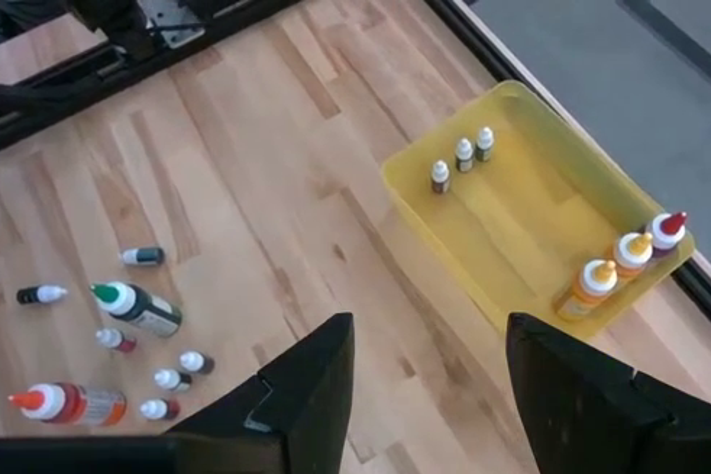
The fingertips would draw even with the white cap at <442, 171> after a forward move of 40 cm.
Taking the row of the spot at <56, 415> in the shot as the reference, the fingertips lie above it.
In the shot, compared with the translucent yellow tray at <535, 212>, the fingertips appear lower.
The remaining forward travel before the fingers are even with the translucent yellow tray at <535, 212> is 41 cm.
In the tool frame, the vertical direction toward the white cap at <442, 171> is down.
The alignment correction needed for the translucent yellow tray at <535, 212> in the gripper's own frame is 14 cm right and 8 cm down.
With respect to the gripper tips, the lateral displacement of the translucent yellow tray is 14 cm right.
